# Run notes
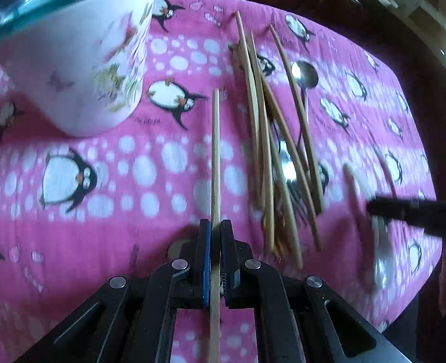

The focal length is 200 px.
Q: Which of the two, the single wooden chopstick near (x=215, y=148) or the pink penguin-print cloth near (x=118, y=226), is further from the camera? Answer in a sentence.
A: The single wooden chopstick is the farther one.
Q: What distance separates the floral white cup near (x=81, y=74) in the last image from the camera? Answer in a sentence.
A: The camera is 7.3 centimetres from the floral white cup near (x=81, y=74) in the last image.
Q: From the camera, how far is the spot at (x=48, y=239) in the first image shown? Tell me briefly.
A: 9.4 centimetres or so.
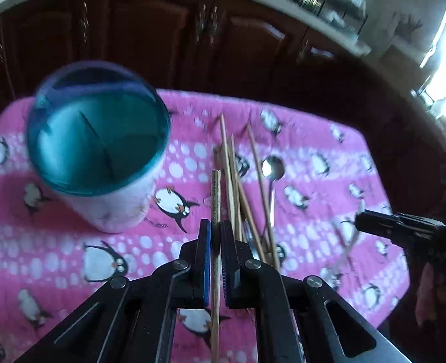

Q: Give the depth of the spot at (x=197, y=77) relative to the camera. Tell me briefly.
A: Looks like 70.5 centimetres.
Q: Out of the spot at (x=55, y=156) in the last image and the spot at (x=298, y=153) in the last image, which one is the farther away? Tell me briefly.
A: Probably the spot at (x=298, y=153) in the last image.
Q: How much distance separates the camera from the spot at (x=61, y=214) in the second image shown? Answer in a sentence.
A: The spot at (x=61, y=214) in the second image shown sits about 17.5 centimetres away.
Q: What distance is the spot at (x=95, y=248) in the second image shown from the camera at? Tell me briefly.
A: Around 17.5 centimetres.
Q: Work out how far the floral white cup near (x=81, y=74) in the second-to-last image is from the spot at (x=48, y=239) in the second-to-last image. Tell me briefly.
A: Around 10.9 centimetres, point to point.
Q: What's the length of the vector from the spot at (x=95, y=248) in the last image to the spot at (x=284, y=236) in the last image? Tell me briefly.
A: Roughly 23.7 centimetres.
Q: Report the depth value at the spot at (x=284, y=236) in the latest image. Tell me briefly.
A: About 25.9 centimetres from the camera.
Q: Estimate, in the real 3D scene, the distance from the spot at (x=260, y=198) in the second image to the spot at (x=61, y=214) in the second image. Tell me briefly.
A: About 26.5 centimetres apart.
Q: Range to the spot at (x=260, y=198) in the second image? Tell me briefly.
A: 28.4 centimetres from the camera.
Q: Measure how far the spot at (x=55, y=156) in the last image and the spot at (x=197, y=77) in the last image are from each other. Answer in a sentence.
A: That's roughly 69.8 centimetres.
